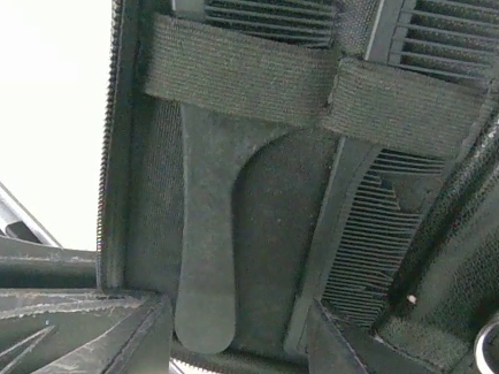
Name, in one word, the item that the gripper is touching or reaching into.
Case
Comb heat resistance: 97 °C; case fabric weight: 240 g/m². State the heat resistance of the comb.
97 °C
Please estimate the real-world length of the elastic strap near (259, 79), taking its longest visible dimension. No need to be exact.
8 cm.
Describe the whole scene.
A close-up view shows the inside of a dark zippered case with black combs tucked under fabric bands. One comb has a smooth, rounded handle, and the other has a long row of teeth. Dark gripper fingers reach in from the bottom edge, and a bright white surface is visible at the upper left.
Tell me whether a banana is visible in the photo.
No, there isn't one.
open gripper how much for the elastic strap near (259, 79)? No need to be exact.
2 cm.
